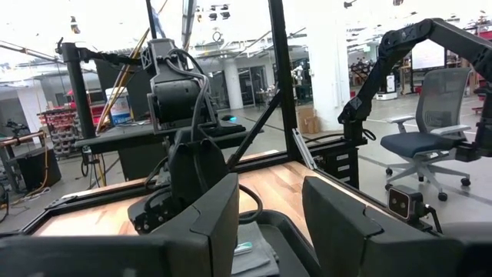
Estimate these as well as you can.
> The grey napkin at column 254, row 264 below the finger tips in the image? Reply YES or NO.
YES
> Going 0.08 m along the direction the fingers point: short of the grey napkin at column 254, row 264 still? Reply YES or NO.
YES
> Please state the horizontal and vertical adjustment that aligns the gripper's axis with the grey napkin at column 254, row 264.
0.002 m left, 0.246 m down
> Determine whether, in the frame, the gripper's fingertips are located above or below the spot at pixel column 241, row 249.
above
